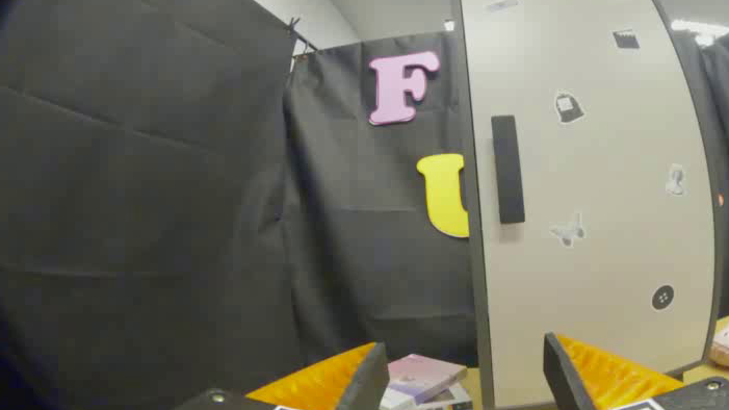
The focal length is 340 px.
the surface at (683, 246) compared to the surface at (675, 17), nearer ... surface at (683, 246)
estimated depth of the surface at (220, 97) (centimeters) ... 99
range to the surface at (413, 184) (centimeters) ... 111
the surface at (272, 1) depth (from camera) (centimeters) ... 170
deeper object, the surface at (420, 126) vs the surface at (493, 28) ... surface at (420, 126)
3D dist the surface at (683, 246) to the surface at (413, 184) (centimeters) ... 87
